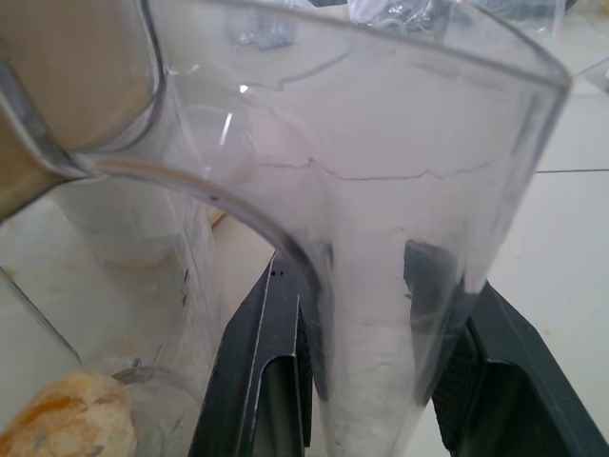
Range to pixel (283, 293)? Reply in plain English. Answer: Somewhere near 7.2 cm.
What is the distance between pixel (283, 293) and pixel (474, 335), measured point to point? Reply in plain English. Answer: Somewhere around 3.5 cm.
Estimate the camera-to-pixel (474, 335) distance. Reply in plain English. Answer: I'd estimate 6.5 cm.
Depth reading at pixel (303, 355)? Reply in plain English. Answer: Roughly 6.5 cm.
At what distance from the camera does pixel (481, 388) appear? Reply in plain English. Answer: Roughly 6.3 cm.
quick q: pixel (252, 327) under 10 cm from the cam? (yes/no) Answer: yes
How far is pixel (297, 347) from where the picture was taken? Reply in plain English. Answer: 6.4 cm.
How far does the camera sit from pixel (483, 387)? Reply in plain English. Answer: That's 6.3 cm.
